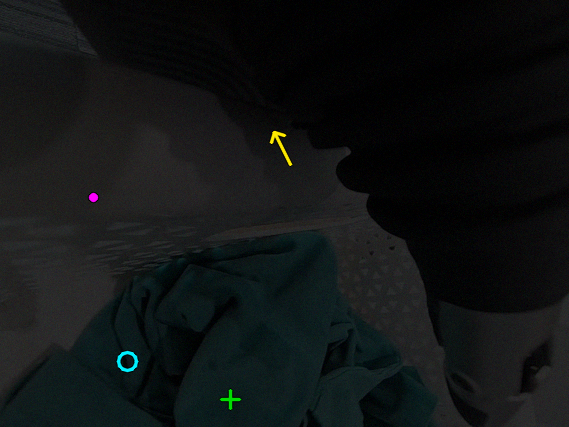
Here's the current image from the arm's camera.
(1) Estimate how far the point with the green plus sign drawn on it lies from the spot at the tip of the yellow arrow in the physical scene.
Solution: 5.3in.
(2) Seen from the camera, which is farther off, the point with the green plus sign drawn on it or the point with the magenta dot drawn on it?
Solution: The point with the green plus sign drawn on it.
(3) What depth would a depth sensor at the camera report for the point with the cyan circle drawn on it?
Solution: 6.0in.
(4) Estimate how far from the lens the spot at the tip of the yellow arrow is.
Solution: 3.0in.
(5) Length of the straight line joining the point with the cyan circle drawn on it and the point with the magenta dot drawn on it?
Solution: 5.2in.
